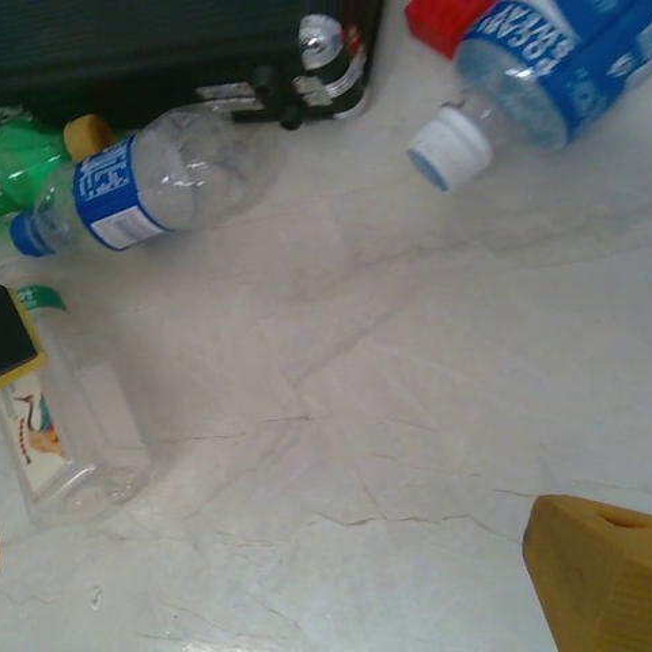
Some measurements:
Q1. How far is the blue label at 113,213 from the fingertips, broken down into sideways, up-down and forward-back? Give it in m. No need to be exact.
A1. left 0.08, up 0.00, forward 0.21

Q2. Give the two-axis move, ignoring depth, that centers the gripper on the black case at 59,60. Give it in m. No need to be exact.
A2. left 0.11, up 0.08

Q3. Move the jaws to point at the Pocari Sweat bottle at 182,173: how far each way? Give it in m. No need to be exact.
A3. left 0.04, up 0.02

Q4. Estimate the camera's range to the Pocari Sweat bottle at 182,173. Give it in m. No need to be exact.
A4. 0.27

